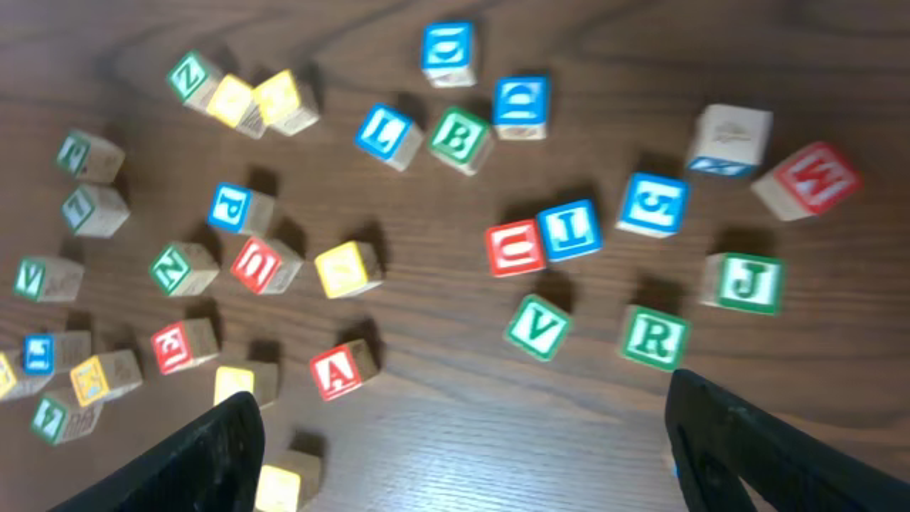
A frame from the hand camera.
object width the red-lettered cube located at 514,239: 0.032 m
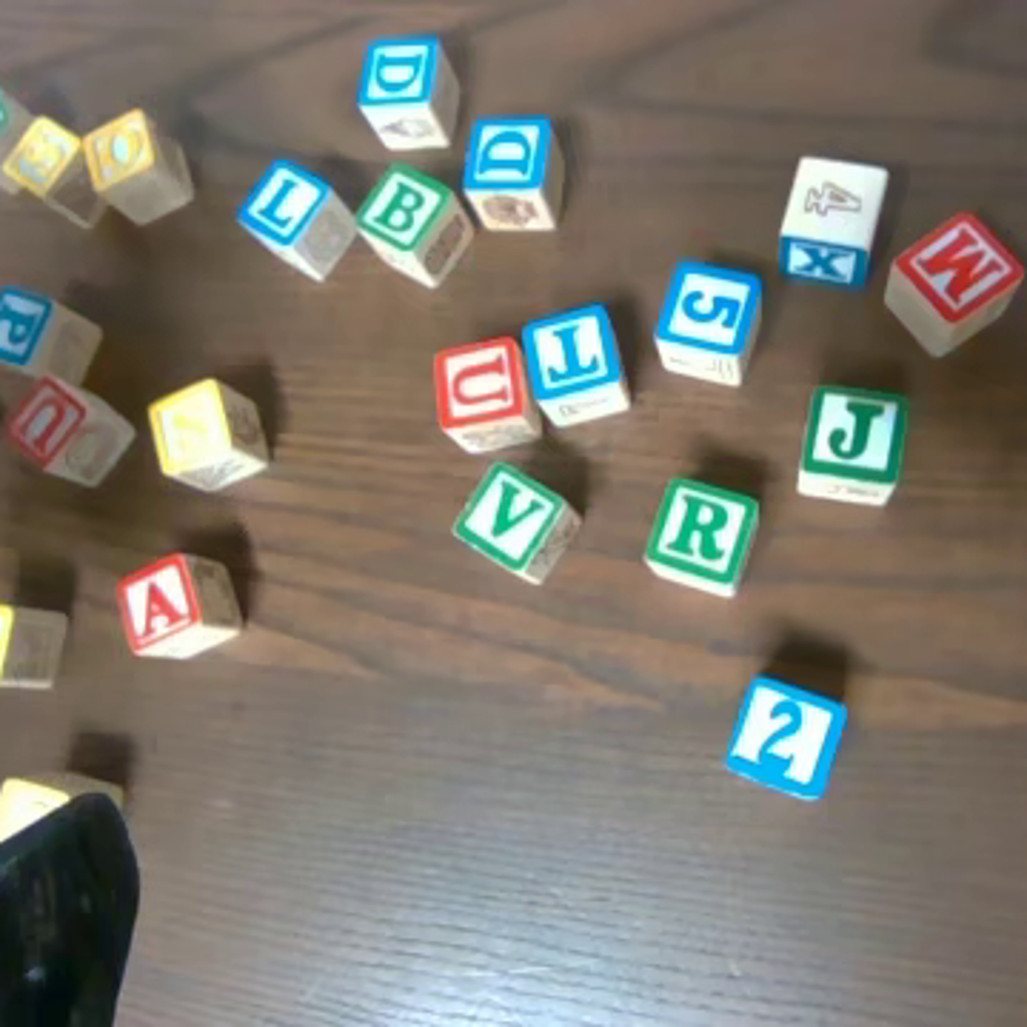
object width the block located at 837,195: 0.030 m
